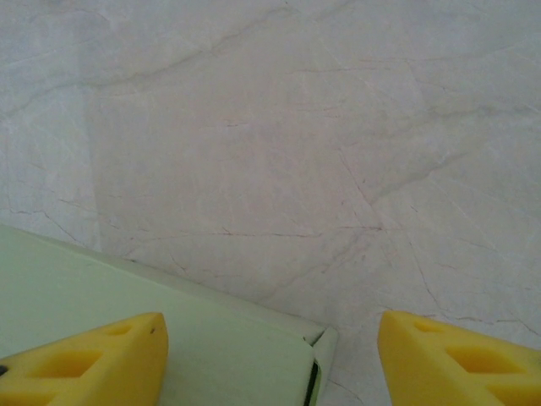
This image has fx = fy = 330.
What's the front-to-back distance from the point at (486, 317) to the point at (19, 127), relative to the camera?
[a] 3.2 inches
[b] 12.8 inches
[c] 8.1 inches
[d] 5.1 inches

d

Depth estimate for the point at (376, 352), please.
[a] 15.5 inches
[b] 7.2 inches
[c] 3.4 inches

b

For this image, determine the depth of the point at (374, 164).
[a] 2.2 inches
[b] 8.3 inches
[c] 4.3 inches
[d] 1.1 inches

b

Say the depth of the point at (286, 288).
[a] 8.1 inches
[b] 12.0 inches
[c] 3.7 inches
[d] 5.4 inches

a

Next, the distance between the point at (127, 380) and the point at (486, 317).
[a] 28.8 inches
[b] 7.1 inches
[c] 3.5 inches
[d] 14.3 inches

b

